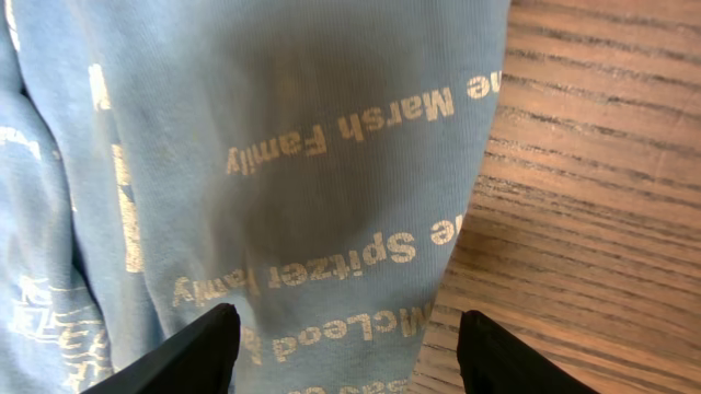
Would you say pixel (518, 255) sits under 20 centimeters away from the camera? Yes
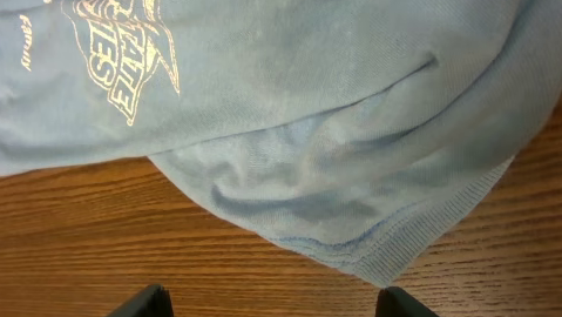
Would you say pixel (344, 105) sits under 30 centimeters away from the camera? Yes
